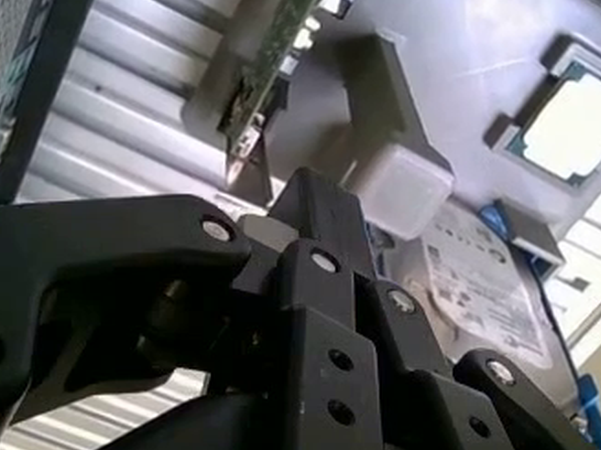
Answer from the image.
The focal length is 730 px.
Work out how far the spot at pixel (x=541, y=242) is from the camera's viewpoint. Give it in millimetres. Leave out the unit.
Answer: 373
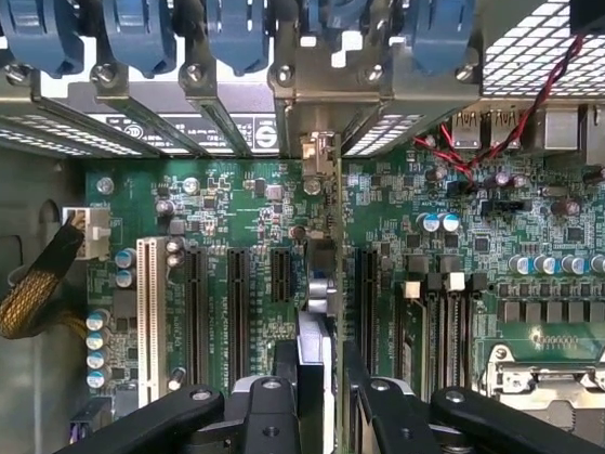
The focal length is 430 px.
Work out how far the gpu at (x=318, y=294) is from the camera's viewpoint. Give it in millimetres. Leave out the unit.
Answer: 166
